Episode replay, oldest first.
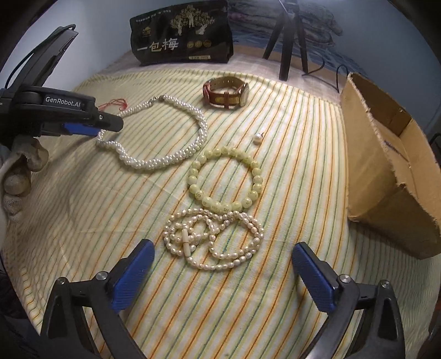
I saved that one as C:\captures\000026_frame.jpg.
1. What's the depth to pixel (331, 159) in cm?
14.6
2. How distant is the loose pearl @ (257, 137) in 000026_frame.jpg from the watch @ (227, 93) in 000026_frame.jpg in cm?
6.9
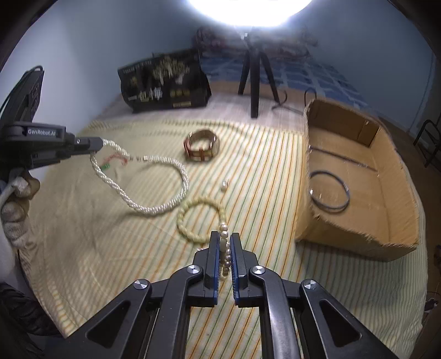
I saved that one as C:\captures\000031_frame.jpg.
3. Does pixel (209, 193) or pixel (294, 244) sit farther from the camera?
pixel (209, 193)
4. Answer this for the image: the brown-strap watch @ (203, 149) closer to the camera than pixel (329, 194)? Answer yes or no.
No
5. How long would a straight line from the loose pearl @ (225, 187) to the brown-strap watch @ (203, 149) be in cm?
7.0
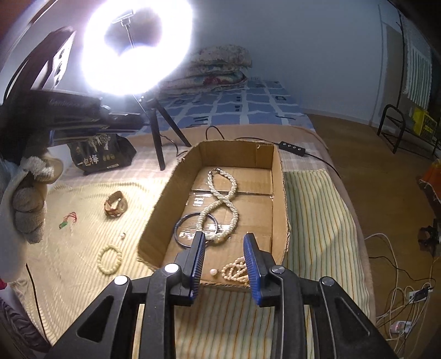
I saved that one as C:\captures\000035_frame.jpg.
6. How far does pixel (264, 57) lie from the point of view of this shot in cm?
111.2
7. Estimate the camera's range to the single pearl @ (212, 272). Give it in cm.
20.8
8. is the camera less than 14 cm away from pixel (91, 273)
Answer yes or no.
No
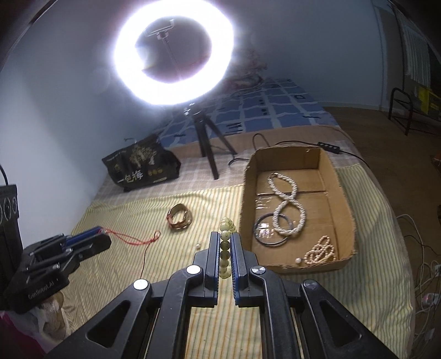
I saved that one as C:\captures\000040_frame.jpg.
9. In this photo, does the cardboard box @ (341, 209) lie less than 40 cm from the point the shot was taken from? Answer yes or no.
Yes
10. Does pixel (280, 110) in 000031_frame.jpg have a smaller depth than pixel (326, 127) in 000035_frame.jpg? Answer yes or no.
Yes
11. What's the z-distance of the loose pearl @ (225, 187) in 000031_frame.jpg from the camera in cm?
22.4
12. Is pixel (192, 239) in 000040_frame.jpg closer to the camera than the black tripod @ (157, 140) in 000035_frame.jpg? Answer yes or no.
Yes
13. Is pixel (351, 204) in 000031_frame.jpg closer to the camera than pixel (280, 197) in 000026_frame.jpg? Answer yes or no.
No
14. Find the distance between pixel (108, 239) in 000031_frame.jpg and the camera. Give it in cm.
19.3
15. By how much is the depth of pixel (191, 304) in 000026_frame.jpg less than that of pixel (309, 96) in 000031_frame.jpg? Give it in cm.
30.7
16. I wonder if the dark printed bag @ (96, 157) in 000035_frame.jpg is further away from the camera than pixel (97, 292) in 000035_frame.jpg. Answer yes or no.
Yes
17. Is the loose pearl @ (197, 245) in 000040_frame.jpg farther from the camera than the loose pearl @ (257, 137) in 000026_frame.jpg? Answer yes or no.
Yes
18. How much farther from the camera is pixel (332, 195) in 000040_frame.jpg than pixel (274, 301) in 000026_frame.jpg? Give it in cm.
18.6
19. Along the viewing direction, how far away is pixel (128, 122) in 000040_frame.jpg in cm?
80.3
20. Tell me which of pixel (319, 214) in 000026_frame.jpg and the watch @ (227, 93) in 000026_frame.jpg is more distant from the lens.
watch @ (227, 93) in 000026_frame.jpg
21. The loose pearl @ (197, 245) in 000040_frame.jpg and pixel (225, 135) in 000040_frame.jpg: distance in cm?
46.1
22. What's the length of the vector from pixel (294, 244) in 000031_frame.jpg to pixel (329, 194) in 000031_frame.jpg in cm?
8.8
